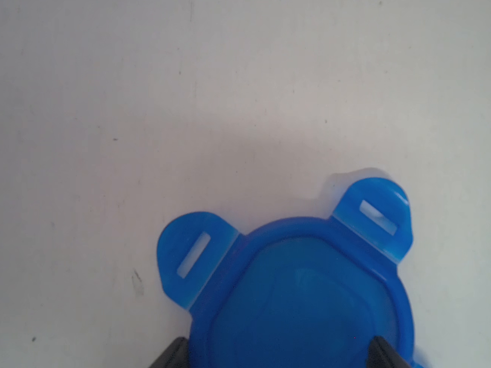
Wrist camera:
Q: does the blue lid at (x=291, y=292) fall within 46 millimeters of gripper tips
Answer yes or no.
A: Yes
